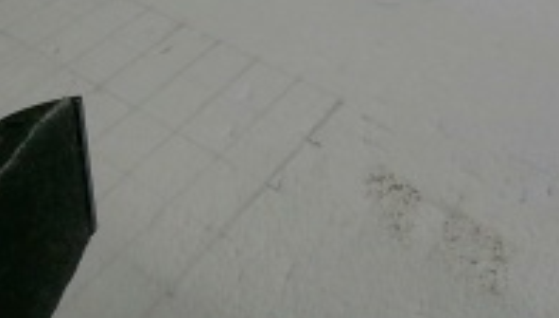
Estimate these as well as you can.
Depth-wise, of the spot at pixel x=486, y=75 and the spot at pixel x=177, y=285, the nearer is the spot at pixel x=177, y=285.
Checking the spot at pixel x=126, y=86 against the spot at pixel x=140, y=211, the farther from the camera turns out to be the spot at pixel x=126, y=86.
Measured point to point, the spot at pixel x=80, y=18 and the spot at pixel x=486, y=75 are 168 millimeters apart.
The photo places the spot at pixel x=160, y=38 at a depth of 250 millimeters.
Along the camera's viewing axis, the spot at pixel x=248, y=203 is 197 millimeters out.
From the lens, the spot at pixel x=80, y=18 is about 258 millimeters away.
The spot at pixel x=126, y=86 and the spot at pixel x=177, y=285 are 88 millimeters apart.
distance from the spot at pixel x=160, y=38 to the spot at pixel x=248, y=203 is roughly 92 millimeters
